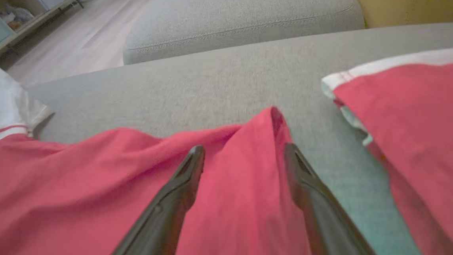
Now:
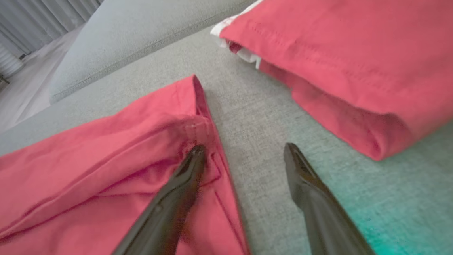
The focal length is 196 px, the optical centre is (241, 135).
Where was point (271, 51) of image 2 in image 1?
[392, 145]
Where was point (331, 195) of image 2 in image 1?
on the gripper
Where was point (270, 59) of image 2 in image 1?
[390, 156]
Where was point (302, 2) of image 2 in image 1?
[447, 106]
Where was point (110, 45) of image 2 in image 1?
[192, 17]
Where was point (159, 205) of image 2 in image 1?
on the gripper
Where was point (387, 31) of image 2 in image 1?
out of view
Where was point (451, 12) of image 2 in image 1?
out of view
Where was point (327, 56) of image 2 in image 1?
out of view
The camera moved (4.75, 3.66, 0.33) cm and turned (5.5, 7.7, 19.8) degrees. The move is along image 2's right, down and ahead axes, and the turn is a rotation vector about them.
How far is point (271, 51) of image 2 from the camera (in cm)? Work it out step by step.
Same point in image 1: (392, 145)
Lens distortion: small
Without the rotation = (392, 145) rotated by (-5.5, -7.7, -19.8) degrees = (352, 119)
Shift in x = 352 - 271 = 81 px
Pixels from centre = 352 - 241 = 111 px
Depth = (focal length × move right - pixels from centre × move ahead) / shift = (196 × 4.75 - 111 × 0.33) / 81 = (931 - 36.63) / 81 = 894.37 / 81 = 11.0 cm
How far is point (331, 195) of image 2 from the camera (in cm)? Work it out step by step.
Same point in image 1: it moves with the camera, so can't triangulate
Depth ≈ 7.1 cm
